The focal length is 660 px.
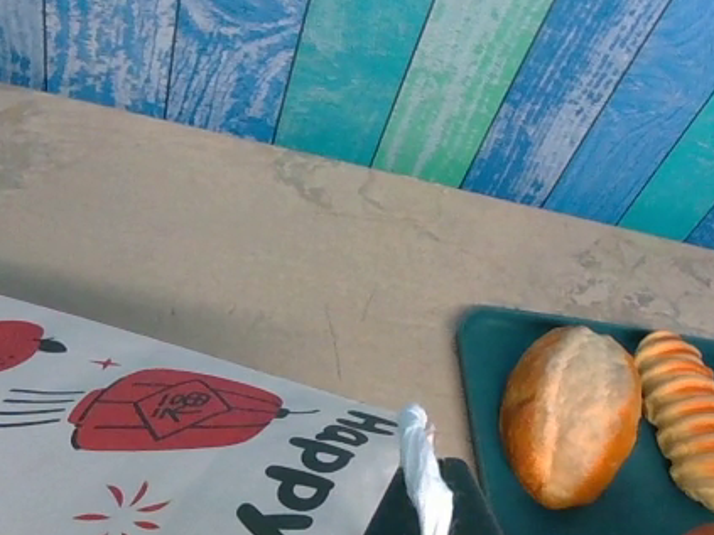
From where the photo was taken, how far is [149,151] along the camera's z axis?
1.799 feet

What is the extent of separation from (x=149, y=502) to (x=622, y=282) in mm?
525

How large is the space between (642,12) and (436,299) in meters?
0.299

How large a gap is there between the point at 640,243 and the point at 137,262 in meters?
0.488

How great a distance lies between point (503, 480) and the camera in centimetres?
42.8

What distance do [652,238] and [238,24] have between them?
46.4 cm

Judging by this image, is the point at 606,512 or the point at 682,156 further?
the point at 682,156

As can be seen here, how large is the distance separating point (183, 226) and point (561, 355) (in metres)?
0.289

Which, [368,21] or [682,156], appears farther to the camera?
[682,156]

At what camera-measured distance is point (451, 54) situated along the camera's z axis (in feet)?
1.839

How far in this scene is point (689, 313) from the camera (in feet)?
2.007

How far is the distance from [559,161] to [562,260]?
0.345 feet

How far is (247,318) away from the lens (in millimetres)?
466

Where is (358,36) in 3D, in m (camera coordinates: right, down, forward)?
(0.002, -0.192, 0.549)

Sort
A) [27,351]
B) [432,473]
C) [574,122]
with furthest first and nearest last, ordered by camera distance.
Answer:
[574,122], [27,351], [432,473]

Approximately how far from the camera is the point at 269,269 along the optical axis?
501 millimetres

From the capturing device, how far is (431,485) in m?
0.080

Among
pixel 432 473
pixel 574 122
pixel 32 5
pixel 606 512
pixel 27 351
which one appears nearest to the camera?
pixel 432 473

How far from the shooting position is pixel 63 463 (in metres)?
0.211

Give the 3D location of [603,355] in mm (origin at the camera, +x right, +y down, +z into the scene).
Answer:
(172, 61, 445)

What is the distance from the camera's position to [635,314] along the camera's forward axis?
0.586m

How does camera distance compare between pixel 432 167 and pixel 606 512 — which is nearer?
pixel 606 512

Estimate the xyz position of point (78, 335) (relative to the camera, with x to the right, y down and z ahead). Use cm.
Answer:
(-11.6, 2.8, 29.0)
